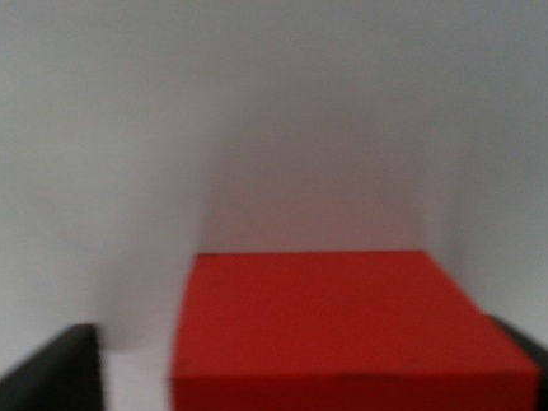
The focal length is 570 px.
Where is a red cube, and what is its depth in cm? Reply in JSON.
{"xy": [343, 360], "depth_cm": 8.3}
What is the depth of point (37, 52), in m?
0.11
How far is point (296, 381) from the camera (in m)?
0.08
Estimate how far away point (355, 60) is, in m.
0.11
